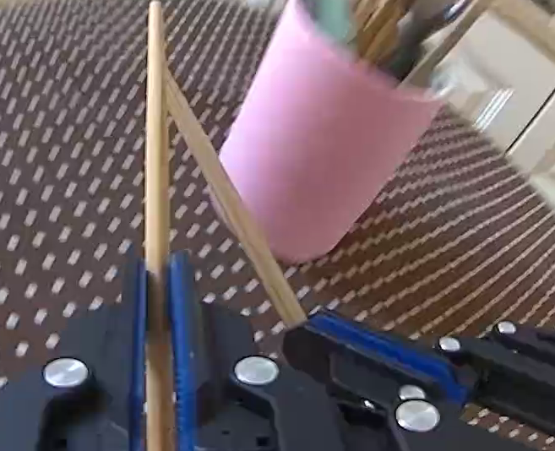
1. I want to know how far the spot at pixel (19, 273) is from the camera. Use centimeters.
19.3 centimeters.
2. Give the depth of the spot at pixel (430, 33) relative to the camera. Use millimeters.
226 millimeters.
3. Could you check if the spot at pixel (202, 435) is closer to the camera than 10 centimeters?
Yes.
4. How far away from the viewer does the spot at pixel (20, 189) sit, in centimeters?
21.5 centimeters.
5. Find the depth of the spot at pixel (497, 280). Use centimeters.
32.9 centimeters.
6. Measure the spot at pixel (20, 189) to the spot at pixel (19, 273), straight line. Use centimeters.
4.5 centimeters.
